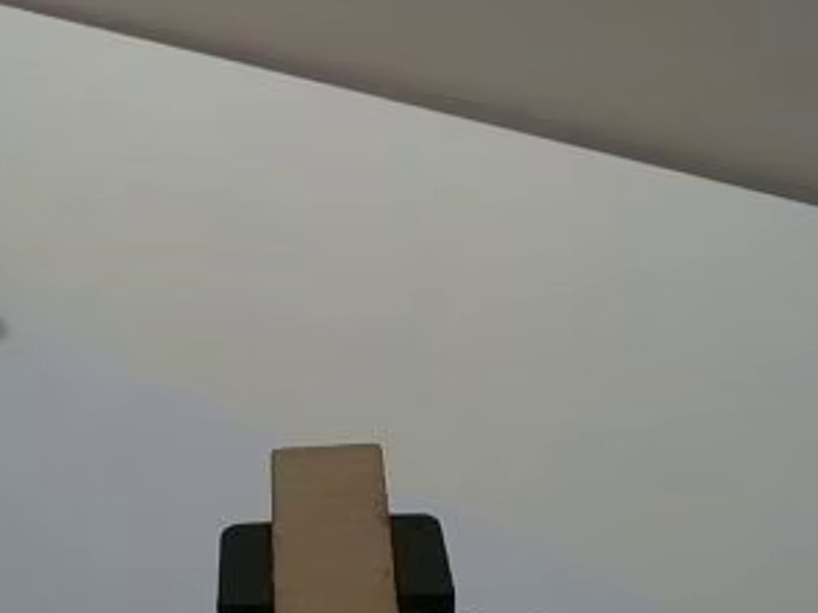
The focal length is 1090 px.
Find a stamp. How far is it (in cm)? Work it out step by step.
Position in the image: (334, 608)
Opposite edges: (276, 611), (398, 607)
Span in the image = sqrt((398 - 276)**2 + (611 - 607)**2) = 122 px
Real span ~ 1.7 cm
Distance = focal length * real span / span in the image = 1090 * 1.7 / 122 = 15.2 cm
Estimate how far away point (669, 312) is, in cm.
33.6
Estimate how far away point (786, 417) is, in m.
0.303
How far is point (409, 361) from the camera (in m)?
0.320
